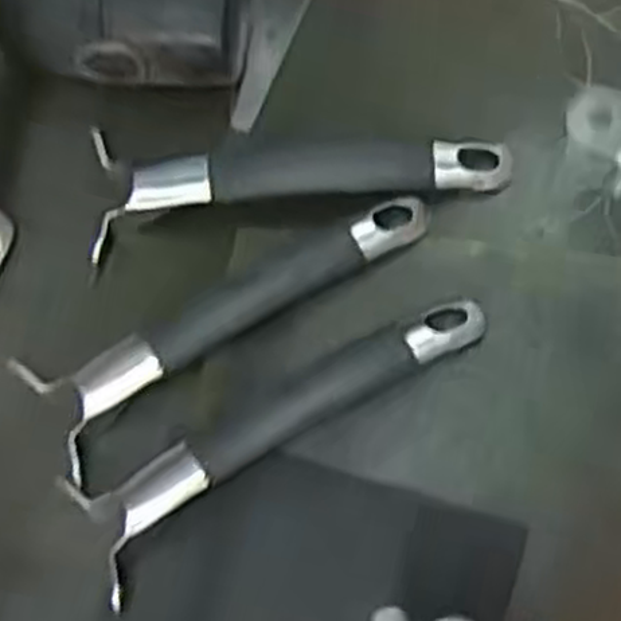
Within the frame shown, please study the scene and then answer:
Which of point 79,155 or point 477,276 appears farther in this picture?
point 79,155

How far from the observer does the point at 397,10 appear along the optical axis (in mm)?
567

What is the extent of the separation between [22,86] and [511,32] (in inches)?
10.15

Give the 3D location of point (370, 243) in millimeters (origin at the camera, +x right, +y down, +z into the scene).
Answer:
(31, -33, 506)

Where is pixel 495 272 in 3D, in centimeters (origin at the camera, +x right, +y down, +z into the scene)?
(9.3, -1.9, 49.6)

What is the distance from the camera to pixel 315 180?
513 mm

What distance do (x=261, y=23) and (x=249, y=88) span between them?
38 mm

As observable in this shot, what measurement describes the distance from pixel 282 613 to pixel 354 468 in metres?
0.076

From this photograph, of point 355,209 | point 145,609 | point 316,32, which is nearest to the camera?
point 145,609

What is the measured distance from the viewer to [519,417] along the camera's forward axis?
476 millimetres

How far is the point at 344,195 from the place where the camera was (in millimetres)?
515

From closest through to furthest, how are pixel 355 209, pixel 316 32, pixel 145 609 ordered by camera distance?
pixel 145 609 < pixel 355 209 < pixel 316 32

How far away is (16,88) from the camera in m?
0.549

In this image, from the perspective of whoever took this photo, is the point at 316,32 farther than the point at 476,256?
Yes

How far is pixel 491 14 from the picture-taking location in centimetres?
55.8

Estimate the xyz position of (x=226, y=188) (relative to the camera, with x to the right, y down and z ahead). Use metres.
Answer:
(-0.040, -0.060, 0.520)

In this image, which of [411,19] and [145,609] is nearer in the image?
[145,609]

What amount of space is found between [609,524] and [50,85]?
1.182 feet

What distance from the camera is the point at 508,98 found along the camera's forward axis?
0.543m

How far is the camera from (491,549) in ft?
1.523

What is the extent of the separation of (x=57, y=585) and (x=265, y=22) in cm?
31.8

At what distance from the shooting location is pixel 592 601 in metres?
0.452

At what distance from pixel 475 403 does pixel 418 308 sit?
5.6 cm
